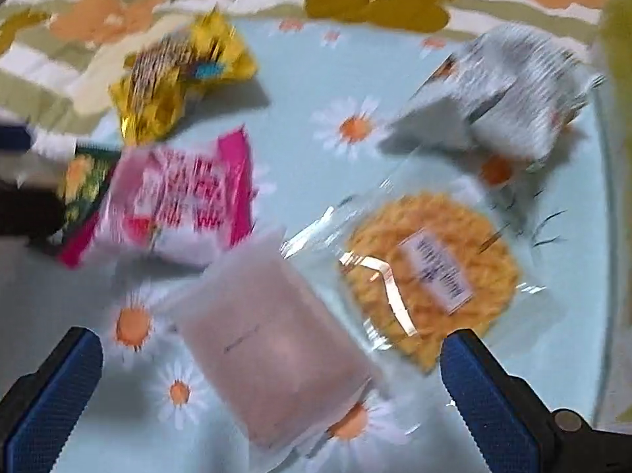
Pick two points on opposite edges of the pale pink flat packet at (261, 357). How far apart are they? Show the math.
Real size ≈ 6.5 cm
Edge pixels: (214, 389), (331, 311)
Size in pixels = √((331 − 214)² + (389 − 311)²) = 141 px
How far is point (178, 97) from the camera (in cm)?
27.8
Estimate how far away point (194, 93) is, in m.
0.289
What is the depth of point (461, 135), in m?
0.208
